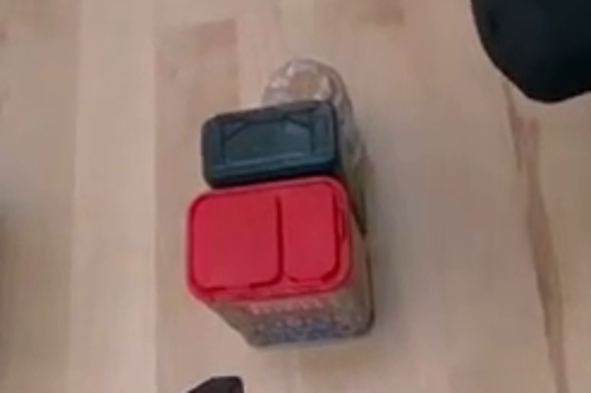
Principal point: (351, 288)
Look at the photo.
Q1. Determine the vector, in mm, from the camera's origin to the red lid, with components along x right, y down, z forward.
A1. (-33, -22, 303)

